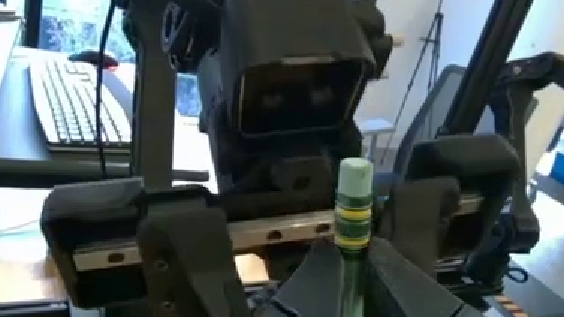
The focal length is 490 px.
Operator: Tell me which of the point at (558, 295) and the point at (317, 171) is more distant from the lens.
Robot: The more distant is the point at (558, 295).
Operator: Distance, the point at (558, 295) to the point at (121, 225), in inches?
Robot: That's roughly 113.5 in.
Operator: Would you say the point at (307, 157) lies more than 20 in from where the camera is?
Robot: No
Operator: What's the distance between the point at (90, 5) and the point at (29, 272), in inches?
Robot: I'd say 99.8 in.
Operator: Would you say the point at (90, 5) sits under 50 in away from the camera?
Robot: No
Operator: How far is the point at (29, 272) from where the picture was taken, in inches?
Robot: About 22.9 in.
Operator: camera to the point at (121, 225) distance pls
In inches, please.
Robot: Somewhere near 6.8 in.
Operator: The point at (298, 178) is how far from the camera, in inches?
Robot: About 7.8 in from the camera.
